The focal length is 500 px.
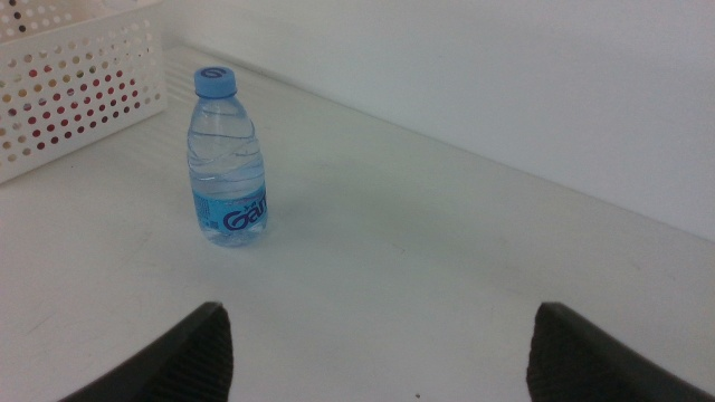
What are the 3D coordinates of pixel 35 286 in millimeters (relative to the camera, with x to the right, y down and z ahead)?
(-282, 75, 444)

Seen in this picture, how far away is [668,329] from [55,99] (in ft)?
2.10

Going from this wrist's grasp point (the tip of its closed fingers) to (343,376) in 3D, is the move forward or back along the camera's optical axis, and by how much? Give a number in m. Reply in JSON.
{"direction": "forward", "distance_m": 0.277}

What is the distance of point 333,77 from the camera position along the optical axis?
72.4 centimetres

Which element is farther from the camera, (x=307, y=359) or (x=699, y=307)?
(x=699, y=307)

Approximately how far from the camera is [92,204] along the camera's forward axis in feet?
1.75

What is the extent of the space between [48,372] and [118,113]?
338 millimetres

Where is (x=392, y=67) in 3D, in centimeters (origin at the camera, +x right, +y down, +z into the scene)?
(4.6, -17.5, 66.2)

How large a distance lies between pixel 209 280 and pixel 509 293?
0.28 m

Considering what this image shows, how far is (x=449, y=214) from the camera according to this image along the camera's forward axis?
1.837ft

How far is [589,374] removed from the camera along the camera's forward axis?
91 millimetres

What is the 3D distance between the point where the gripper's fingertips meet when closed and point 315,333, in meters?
0.32

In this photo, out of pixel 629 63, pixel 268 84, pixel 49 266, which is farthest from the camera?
pixel 268 84

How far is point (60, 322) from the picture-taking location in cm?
41.7

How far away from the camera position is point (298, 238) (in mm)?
516

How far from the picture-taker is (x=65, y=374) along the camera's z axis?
1.251 ft

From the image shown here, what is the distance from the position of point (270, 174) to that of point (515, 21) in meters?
0.32

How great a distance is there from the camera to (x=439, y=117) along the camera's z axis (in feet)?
2.17

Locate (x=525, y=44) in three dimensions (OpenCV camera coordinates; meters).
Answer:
(0.184, -0.172, 0.554)

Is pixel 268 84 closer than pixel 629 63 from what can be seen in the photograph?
No

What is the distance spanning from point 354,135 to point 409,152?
3.11 inches

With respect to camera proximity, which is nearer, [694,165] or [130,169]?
[694,165]

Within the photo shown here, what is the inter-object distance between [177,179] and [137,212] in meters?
0.07

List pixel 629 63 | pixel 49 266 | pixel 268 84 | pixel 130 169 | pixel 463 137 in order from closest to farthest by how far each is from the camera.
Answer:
pixel 49 266 → pixel 629 63 → pixel 130 169 → pixel 463 137 → pixel 268 84

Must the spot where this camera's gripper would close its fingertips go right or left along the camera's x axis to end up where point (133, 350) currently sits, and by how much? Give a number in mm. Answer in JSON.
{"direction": "left", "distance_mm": 183}

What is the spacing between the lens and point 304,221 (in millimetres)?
537

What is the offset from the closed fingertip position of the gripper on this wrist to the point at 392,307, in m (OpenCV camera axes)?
(0.025, 0.064, 0.334)
